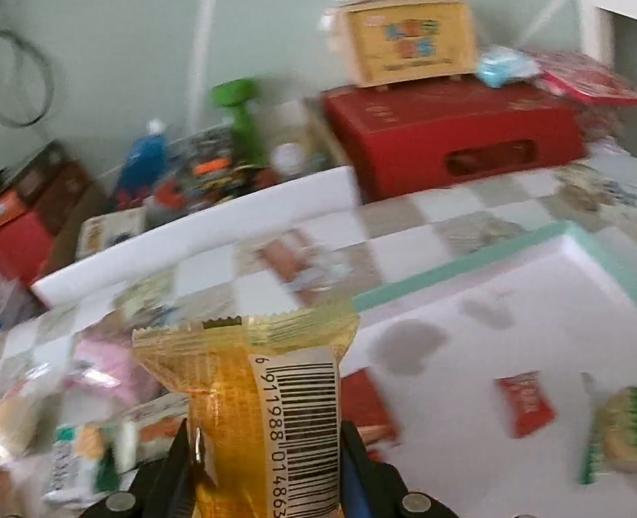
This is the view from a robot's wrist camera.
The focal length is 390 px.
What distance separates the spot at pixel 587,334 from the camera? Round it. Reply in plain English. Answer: Roughly 23 centimeters.
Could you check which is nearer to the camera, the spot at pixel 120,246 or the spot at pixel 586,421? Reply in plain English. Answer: It looks like the spot at pixel 586,421 is nearer.
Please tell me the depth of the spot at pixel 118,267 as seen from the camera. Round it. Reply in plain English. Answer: Approximately 40 centimeters.
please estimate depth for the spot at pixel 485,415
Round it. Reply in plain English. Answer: Roughly 21 centimeters from the viewpoint.
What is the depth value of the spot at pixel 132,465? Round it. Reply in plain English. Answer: Around 20 centimeters.
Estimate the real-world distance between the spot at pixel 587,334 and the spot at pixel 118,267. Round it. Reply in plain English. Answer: About 46 centimeters, straight-line.
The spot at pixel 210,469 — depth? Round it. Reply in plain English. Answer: Approximately 9 centimeters.
